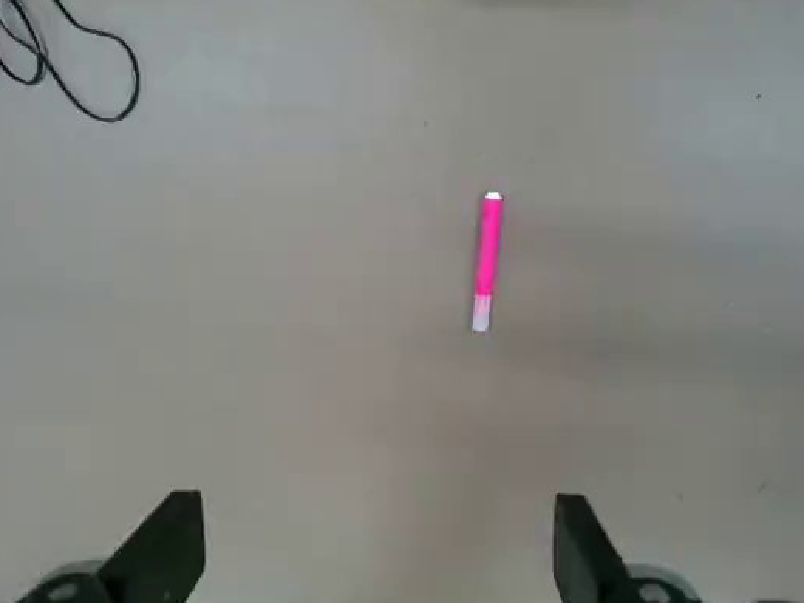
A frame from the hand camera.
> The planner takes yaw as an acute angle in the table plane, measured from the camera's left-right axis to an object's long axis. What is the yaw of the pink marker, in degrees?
86 deg
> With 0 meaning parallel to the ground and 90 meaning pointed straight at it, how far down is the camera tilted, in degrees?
76 deg
